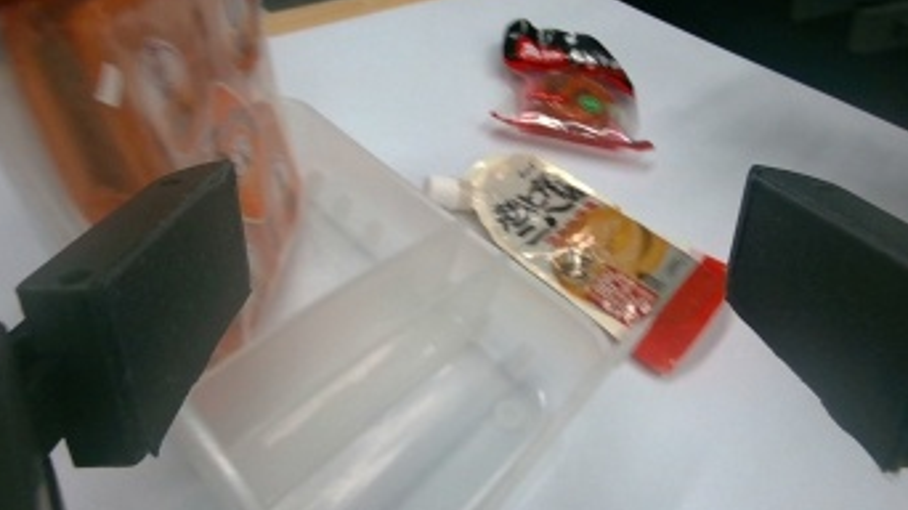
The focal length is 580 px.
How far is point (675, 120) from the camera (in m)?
0.474
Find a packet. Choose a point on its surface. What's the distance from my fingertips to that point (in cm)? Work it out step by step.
Where the fingertips would meet: at (476, 185), depth ≈ 10.8 cm
Packet: at (643, 288), depth ≈ 29.7 cm
Ahead = object depth - fingertip depth = 29.7 - 10.8 = 18.9 cm
Right of the fingertips ≈ 9.5 cm
Down from the fingertips ≈ 4.5 cm
Total distance = √(ahead² + right² + down²) = √(18.9² + 9.5² + 4.5²) = 21.6 cm
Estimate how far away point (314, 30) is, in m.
0.489
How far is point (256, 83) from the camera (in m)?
0.246
